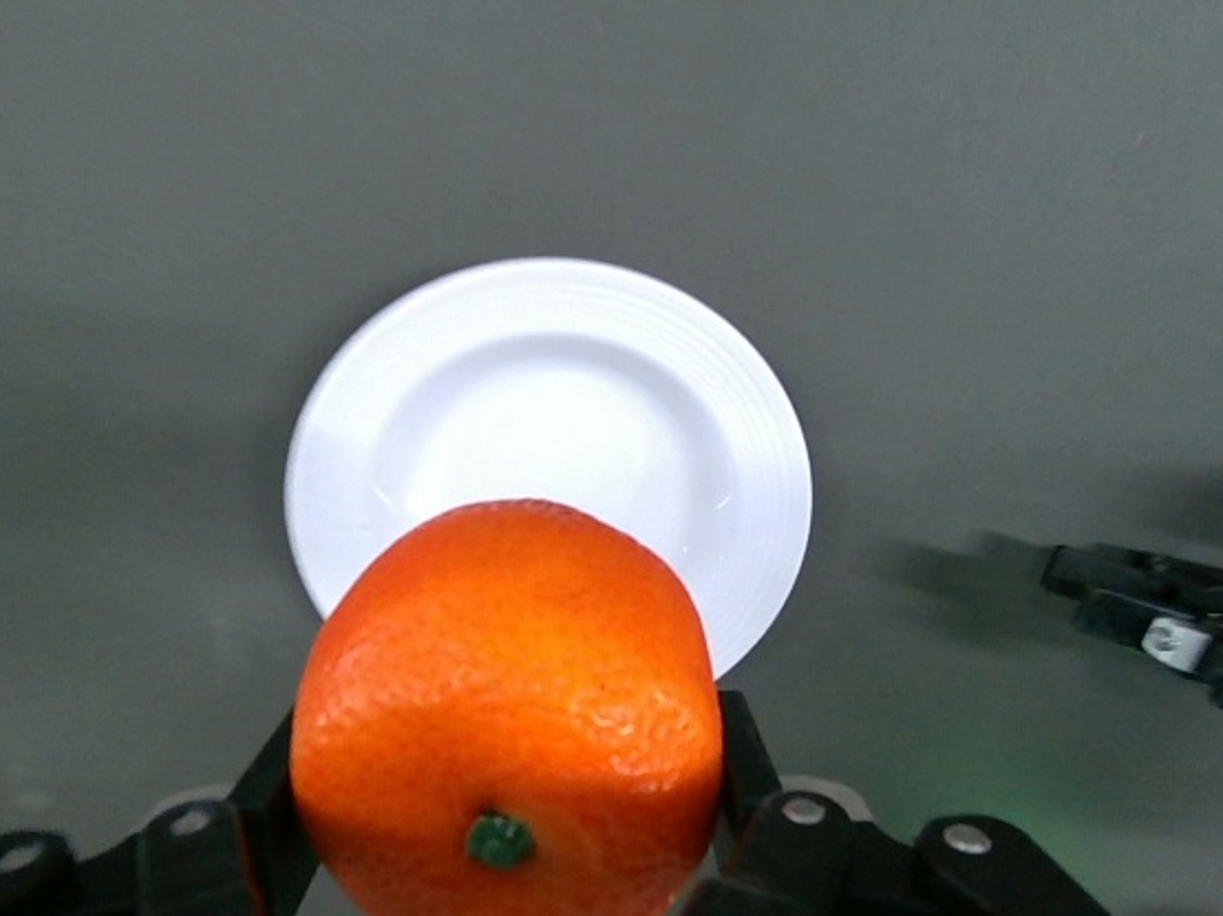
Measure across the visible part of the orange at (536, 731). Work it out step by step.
Real span ≈ 6.0 cm
Edge pixels: (294, 731), (718, 731)
Apparent span = 718 - 294 = 424 px
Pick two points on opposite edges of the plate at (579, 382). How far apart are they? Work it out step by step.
Real span ≈ 21.2 cm
Edge pixels: (302, 413), (810, 493)
Apparent span = √((810 - 302)² + (493 - 413)²) = 514 px
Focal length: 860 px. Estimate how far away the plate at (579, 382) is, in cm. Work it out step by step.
Distance from the camera = focal length · real span / apparent span = 860 · 21.2 / 514 = 35.5 cm
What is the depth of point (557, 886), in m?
0.12
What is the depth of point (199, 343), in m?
0.36
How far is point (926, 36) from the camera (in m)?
0.33
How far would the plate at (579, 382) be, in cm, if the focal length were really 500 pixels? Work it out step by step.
Distance from the camera = focal length · real span / apparent span = 500 · 21.2 / 514 = 20.6 cm
